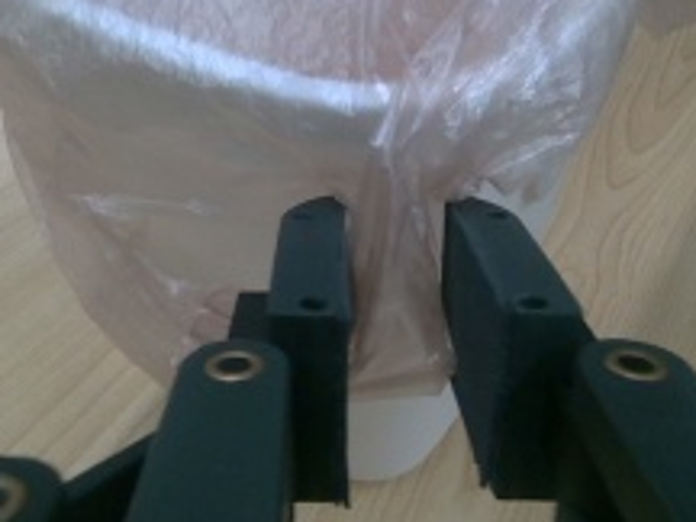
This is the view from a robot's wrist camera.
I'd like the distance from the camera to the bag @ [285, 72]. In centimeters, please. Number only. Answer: 9.5
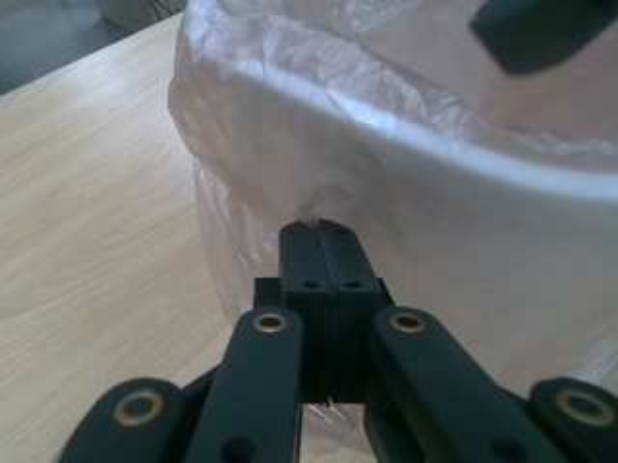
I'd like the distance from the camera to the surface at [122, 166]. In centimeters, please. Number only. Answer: 30.2
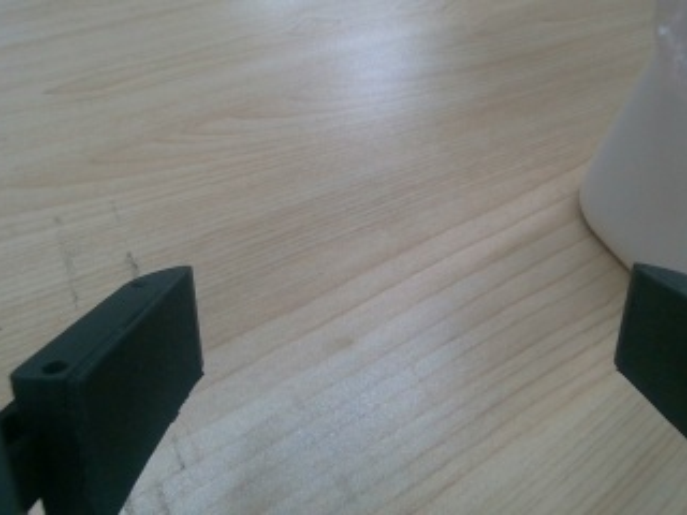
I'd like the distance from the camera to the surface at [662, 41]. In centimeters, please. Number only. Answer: 13.5
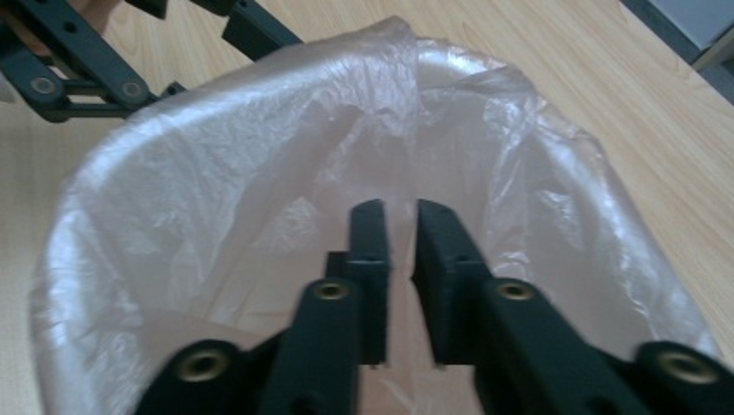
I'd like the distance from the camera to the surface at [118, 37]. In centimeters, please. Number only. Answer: 31.3
